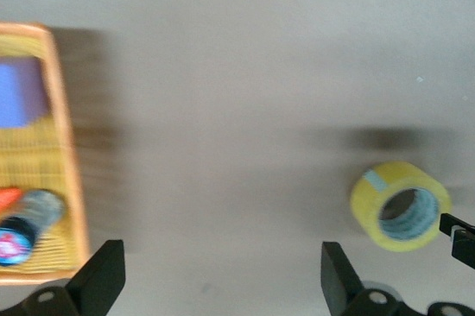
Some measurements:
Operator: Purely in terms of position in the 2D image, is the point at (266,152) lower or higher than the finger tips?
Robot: In the 2D image, the point at (266,152) appears higher than the finger tips.
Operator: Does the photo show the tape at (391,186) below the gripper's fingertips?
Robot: No.
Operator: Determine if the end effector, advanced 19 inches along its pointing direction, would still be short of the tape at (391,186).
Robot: No
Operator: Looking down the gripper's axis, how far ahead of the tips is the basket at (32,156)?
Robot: 22.6 centimeters in the pointing direction.
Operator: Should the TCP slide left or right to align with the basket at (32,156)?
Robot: Left, that's it.
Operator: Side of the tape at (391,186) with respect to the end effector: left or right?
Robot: The answer is right.
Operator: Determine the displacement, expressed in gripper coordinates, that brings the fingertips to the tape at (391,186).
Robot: Shift 18.7 centimeters to the right, 2.1 centimeters down and 23.5 centimeters forward.
